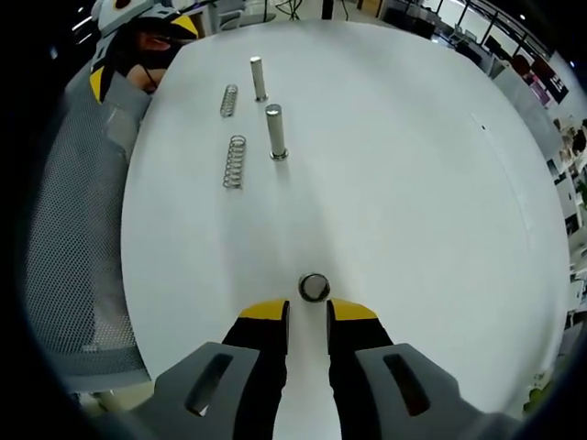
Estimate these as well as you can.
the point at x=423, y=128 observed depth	196 mm.
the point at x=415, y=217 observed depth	158 mm.
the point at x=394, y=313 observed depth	132 mm.
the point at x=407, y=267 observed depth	144 mm.
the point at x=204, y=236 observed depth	150 mm.
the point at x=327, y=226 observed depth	154 mm.
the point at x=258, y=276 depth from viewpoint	142 mm.
